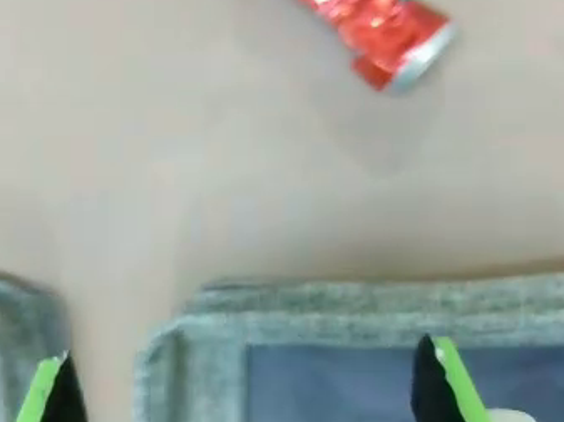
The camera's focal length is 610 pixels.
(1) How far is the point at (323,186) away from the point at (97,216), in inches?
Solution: 5.3
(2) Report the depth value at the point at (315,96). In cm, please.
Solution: 32.6
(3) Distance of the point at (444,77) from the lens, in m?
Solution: 0.315
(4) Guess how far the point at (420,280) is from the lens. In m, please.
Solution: 0.326
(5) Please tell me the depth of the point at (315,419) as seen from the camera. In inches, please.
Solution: 13.0
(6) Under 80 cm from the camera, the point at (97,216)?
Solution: Yes
